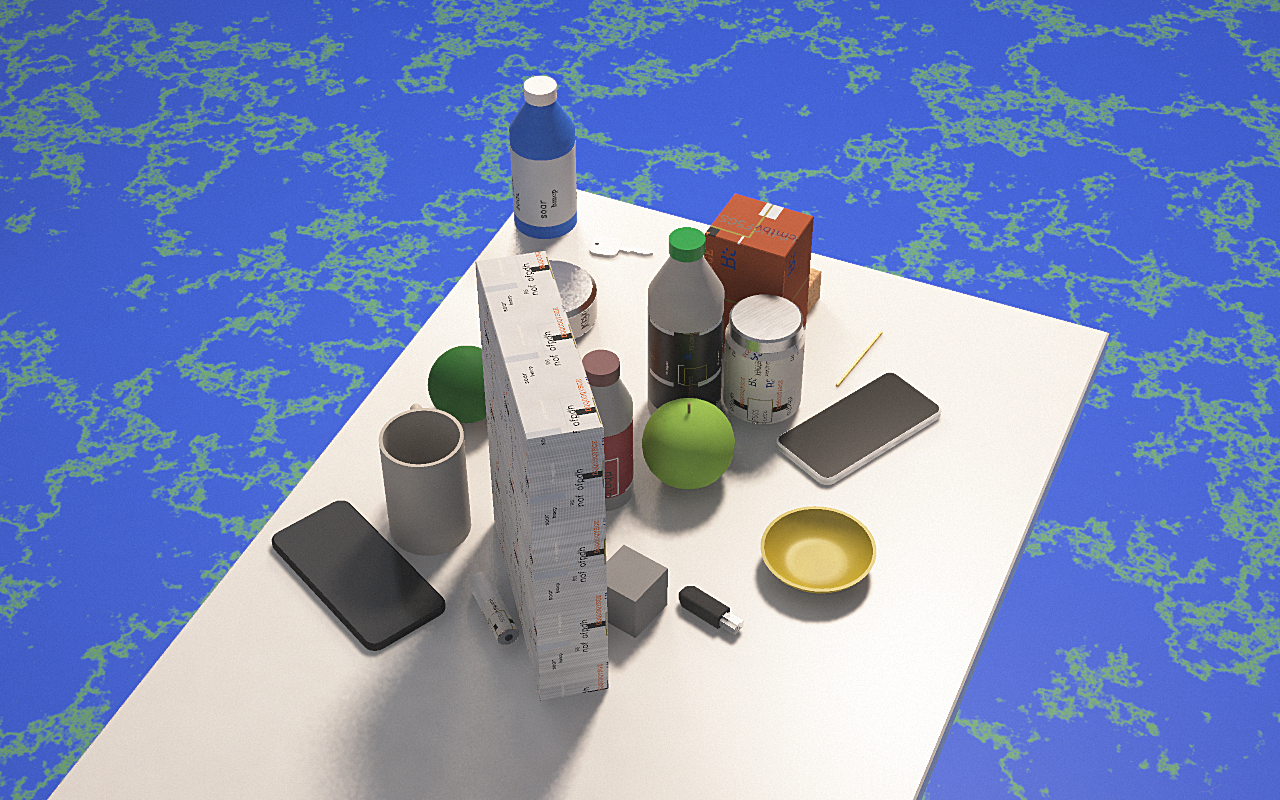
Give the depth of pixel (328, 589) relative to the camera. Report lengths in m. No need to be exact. About 1.6 m from the camera.
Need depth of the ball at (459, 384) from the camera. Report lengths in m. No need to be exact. It's about 1.7 m away.
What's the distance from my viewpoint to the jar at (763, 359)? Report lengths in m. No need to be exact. The camera is 1.7 m from the jar at (763, 359).
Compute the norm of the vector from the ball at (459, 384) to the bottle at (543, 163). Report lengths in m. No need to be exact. Somewhere around 0.3 m.
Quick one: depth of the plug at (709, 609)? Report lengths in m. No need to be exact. Depth: 1.6 m.
